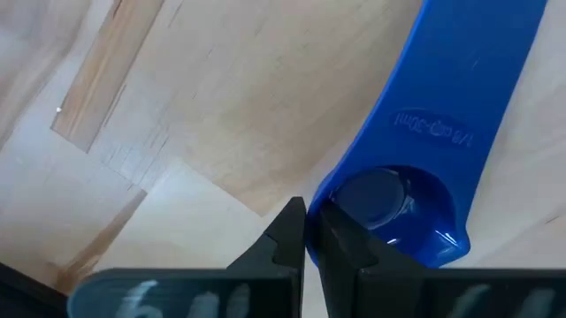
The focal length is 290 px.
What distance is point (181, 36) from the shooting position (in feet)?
0.316

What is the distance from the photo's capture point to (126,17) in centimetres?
9.5

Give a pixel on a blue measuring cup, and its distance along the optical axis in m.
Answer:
(415,140), 0.093 m

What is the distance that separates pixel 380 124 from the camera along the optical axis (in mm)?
91

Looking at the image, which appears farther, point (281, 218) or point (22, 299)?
point (22, 299)

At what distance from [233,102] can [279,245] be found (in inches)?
2.31

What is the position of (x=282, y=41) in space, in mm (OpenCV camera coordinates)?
(-1, -40, 96)

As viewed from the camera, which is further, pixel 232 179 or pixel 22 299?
pixel 22 299

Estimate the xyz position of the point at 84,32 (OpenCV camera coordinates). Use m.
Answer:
(-0.069, -0.044, 0.097)

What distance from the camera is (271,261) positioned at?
2.37 inches

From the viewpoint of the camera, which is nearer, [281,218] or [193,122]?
[281,218]

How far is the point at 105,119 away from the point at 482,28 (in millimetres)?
134

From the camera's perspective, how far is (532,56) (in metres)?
0.094

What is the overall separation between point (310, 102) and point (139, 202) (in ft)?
0.283

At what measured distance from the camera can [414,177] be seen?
0.106 meters

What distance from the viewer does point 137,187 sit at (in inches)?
4.82

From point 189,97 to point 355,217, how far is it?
0.256ft

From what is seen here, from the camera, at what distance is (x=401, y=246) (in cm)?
11.0
